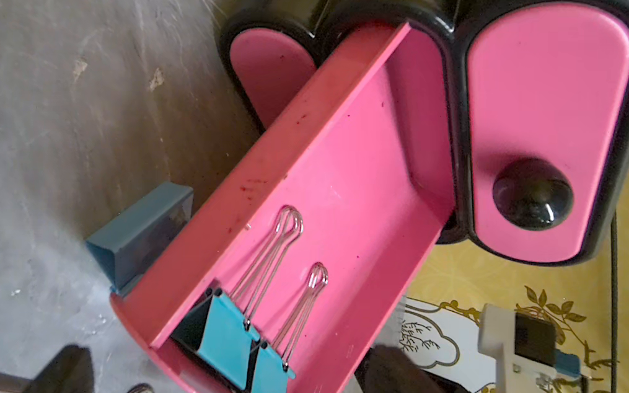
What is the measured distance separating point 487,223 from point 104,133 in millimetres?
220

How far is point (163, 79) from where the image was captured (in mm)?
190

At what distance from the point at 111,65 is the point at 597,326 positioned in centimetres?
83.1

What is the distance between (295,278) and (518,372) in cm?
20.0

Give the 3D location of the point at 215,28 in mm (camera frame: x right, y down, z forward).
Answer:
(-56, -89, 221)

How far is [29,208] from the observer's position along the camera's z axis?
0.136m

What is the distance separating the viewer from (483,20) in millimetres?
169

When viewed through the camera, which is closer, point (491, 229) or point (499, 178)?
point (499, 178)

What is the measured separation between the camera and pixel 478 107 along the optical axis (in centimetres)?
20.3

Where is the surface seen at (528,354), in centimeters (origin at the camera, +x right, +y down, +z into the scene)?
(14.8, 10.3, 35.9)

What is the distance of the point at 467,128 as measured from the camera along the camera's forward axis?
0.216 meters

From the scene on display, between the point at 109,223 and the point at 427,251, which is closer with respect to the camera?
the point at 109,223

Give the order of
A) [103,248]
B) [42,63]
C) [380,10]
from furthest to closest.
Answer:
[380,10], [103,248], [42,63]

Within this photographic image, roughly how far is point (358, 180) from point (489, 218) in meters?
0.075

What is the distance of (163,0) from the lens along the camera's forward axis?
7.11 inches

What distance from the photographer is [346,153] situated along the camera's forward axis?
244mm

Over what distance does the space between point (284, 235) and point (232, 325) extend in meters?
0.051

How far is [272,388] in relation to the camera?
241 mm

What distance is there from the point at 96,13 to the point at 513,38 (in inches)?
6.43

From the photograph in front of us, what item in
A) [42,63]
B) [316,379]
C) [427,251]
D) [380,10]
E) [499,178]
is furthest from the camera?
[427,251]

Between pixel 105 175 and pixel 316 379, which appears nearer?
pixel 105 175

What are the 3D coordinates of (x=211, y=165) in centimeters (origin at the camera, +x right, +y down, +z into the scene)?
(-6.0, -1.7, 23.6)

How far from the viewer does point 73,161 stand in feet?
0.490
